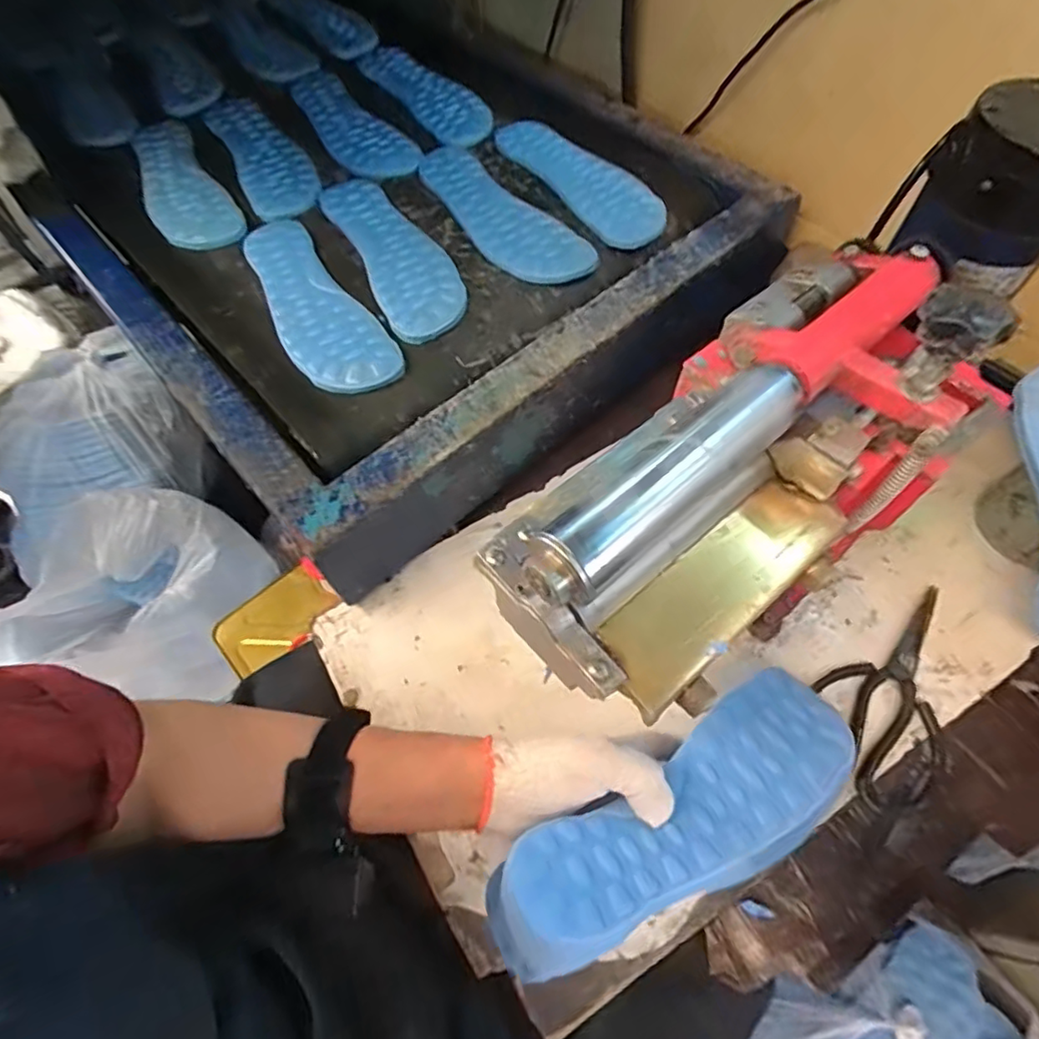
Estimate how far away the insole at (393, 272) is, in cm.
59.8
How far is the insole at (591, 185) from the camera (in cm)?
64.4
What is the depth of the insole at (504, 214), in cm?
61.8
